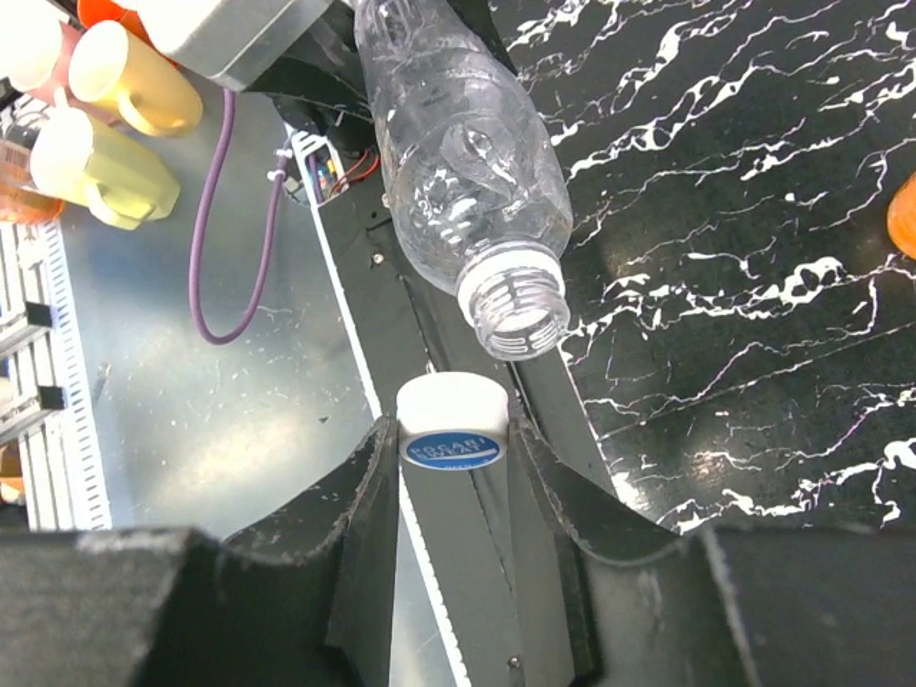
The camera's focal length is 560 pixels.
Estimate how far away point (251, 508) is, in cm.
52.8
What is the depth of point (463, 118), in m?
0.174
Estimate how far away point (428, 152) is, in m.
0.171
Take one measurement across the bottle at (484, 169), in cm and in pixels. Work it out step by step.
Physical size ≈ 5.7 cm
Endpoints: (386, 191), (554, 155)
Size in the image = √((554 - 386)² + (191 - 155)²) = 172 px
